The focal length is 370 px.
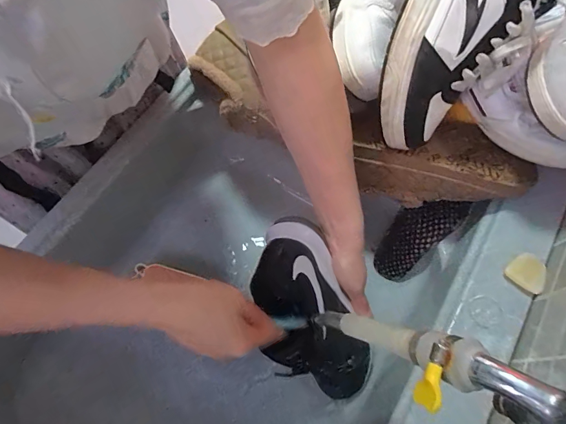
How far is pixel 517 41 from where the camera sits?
35.8 cm

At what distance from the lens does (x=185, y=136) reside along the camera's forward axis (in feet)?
1.972

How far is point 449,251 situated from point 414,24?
0.306 m

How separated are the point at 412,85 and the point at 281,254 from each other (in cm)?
23.4

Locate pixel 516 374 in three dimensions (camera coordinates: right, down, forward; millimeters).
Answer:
(125, 87, 201)

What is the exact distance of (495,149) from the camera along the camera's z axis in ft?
1.519

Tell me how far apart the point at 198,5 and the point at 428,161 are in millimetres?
503

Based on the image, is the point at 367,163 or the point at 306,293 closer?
the point at 306,293

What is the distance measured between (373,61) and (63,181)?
43.0 cm

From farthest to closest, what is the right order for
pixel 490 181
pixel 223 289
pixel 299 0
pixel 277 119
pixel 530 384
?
pixel 490 181, pixel 277 119, pixel 223 289, pixel 299 0, pixel 530 384

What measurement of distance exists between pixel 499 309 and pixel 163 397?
0.468 meters

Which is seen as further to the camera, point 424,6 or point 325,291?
point 325,291

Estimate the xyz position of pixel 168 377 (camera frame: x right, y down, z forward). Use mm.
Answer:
(-173, 249, 566)

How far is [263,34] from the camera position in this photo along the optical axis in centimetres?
31.7

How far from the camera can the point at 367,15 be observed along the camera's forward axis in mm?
419

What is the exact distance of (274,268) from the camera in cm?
44.1

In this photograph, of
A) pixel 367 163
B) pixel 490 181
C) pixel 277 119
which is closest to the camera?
pixel 277 119

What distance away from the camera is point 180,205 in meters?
0.619

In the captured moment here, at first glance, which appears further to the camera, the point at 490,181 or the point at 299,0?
the point at 490,181

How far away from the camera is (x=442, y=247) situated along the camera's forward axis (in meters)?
0.532

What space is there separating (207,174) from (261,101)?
0.620 ft

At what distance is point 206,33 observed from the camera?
0.697m

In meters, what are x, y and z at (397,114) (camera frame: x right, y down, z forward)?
(0.125, -0.107, 0.411)
